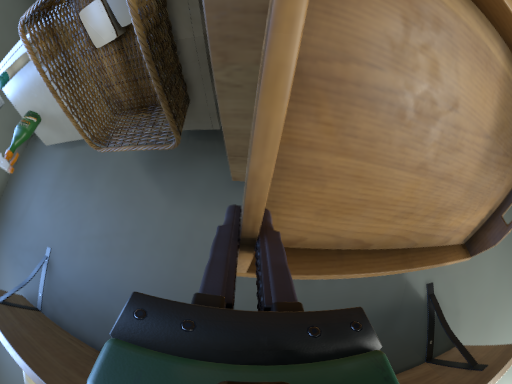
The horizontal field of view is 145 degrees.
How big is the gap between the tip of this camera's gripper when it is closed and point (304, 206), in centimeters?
5.0

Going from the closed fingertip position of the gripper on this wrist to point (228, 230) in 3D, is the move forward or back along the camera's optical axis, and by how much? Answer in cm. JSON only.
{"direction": "back", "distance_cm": 4.6}

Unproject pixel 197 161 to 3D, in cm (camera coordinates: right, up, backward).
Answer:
(-13.7, 7.2, -45.9)

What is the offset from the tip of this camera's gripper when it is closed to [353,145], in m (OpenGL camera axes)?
(0.076, 0.053, 0.036)

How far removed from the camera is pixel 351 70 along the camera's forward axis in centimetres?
9.5

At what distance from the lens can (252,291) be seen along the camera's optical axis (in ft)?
1.059

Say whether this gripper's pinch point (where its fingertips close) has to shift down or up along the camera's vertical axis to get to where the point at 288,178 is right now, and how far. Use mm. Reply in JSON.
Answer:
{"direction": "up", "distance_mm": 30}

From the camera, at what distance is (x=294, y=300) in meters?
0.074

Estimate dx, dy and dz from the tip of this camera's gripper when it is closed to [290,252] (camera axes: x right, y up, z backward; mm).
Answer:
(45, -48, -50)

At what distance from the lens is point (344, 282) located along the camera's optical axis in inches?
12.77

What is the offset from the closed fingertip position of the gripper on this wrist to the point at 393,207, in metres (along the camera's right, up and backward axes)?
(0.147, 0.004, -0.007)

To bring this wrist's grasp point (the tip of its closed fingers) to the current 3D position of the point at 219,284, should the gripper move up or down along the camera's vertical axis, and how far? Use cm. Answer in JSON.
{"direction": "down", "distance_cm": 1.9}

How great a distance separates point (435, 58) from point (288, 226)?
7.61 inches

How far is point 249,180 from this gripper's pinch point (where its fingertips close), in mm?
83

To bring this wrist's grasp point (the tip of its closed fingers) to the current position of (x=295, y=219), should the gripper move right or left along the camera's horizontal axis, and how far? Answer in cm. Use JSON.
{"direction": "right", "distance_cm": 4.4}

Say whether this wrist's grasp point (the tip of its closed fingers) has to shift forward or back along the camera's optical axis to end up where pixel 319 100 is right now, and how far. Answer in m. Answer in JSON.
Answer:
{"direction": "back", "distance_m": 0.056}

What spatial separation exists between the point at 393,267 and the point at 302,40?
0.268 meters

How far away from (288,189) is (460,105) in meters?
0.170

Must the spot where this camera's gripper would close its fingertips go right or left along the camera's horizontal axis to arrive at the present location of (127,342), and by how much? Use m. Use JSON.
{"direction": "left", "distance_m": 0.027}

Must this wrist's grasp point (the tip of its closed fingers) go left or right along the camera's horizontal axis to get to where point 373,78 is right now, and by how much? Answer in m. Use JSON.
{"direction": "right", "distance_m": 0.079}
